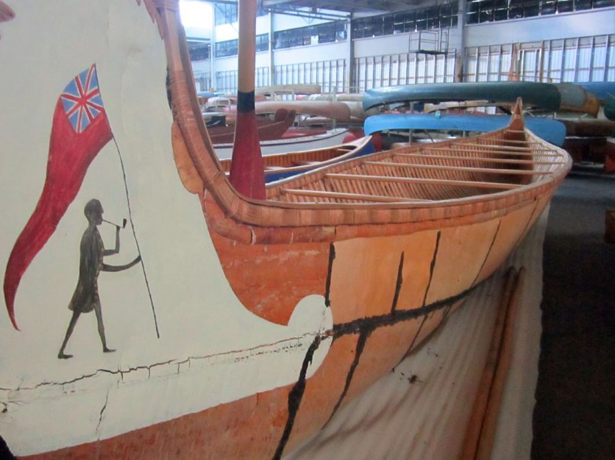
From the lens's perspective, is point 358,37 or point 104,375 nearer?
point 104,375

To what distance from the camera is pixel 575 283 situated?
9.75ft

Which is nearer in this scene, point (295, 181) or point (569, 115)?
point (295, 181)

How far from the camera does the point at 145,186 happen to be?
0.83 meters

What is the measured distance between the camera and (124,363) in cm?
85

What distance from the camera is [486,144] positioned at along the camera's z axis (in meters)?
4.11

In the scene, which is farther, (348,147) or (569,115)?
(569,115)

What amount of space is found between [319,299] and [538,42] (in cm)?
1453

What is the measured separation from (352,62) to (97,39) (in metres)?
18.2

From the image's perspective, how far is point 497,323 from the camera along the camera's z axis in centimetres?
221

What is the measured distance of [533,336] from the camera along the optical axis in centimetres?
232

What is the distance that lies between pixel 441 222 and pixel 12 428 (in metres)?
1.13

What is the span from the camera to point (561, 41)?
13.3 meters

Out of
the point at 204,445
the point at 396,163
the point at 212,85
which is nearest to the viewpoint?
the point at 204,445

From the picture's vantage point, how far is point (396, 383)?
6.02ft

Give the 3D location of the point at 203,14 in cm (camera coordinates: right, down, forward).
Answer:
(-451, -932, 2281)

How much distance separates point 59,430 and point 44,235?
12.4 inches

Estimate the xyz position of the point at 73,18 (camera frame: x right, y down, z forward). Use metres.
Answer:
(-0.33, -0.29, 0.73)

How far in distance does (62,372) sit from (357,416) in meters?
1.09

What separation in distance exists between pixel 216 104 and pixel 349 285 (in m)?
11.2

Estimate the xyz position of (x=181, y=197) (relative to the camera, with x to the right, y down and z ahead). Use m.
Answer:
(-0.21, -0.05, 0.87)

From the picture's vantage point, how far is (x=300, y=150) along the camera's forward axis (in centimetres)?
563

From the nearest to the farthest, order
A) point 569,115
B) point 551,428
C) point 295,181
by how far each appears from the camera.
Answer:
1. point 551,428
2. point 295,181
3. point 569,115
